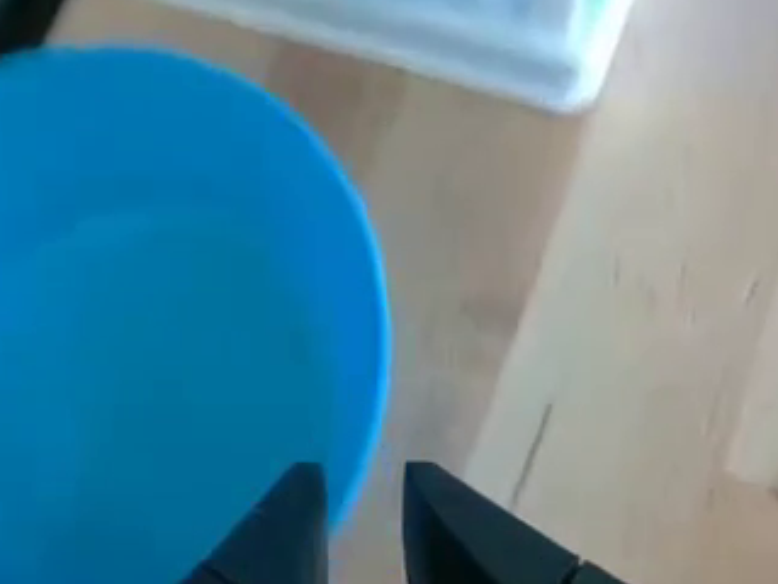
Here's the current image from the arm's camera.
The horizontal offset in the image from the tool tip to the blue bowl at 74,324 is 63 millimeters to the left.
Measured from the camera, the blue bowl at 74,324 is 180 millimeters away.
